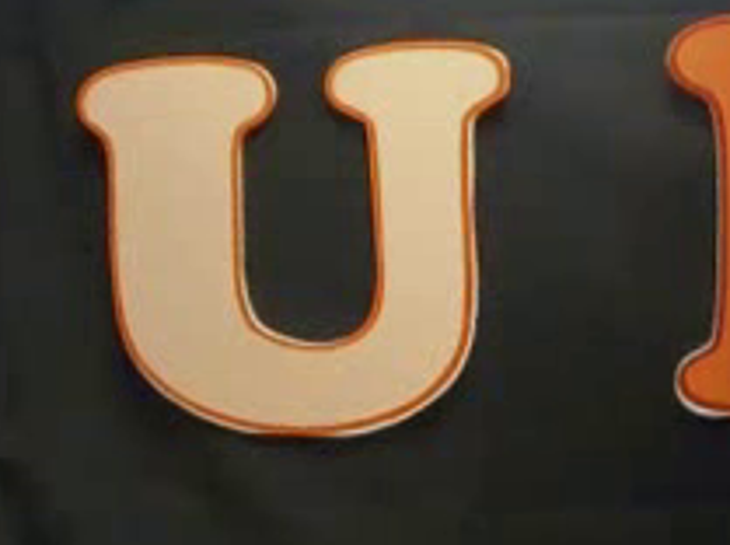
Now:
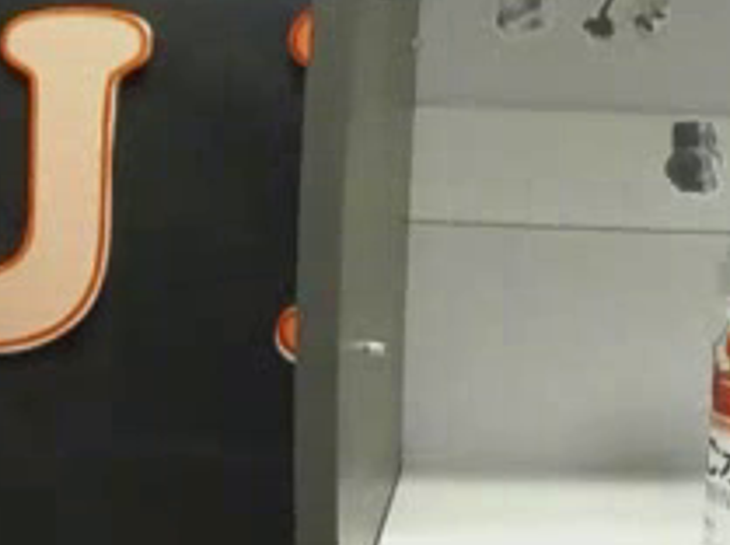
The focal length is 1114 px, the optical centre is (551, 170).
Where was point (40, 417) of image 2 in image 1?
[393, 505]
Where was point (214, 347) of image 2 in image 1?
[608, 412]
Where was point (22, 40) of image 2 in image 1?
[351, 82]
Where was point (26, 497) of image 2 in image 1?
out of view
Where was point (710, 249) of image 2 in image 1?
out of view
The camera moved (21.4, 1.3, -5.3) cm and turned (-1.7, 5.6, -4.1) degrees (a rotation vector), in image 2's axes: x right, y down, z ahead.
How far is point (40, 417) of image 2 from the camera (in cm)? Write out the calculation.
In image 1: (393, 505)
Lens distortion: too large to triangulate
Depth by eye ≈ 81.3 cm
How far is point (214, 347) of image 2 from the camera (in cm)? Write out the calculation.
In image 1: (608, 412)
Lens distortion: too large to triangulate
Depth by eye ≈ 82.0 cm
